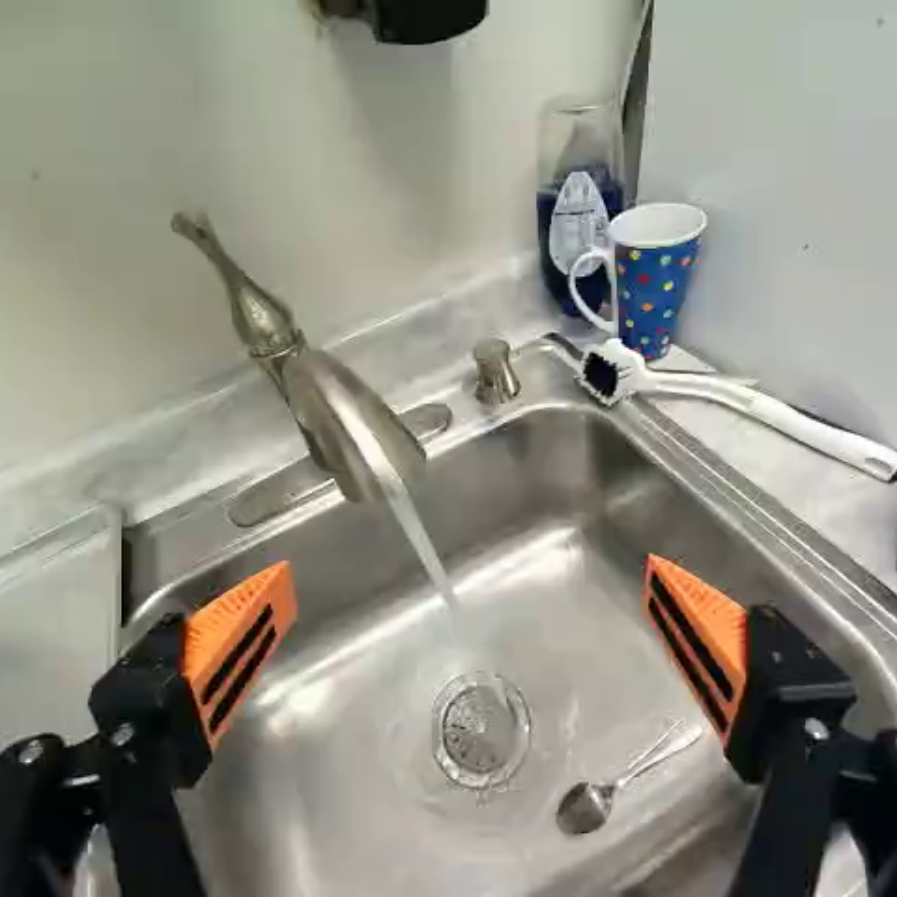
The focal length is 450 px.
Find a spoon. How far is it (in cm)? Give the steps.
Pixel: (587, 806)
Edge pixels: (561, 829), (681, 722)
Apparent size = √((681 - 561)² + (829 - 722)²) = 161 px
Real size ≈ 16.1 cm
Depth = focal length · real size / apparent size = 450 · 16.1 / 161 = 45.0 cm
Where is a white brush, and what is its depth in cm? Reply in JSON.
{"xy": [765, 410], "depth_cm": 41.9}
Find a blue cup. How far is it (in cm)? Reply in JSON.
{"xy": [653, 281], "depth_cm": 43.1}
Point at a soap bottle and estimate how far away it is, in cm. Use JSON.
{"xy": [578, 213], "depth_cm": 46.0}
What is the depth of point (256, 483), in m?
0.492
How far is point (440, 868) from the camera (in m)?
0.428
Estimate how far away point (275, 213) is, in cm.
41.1
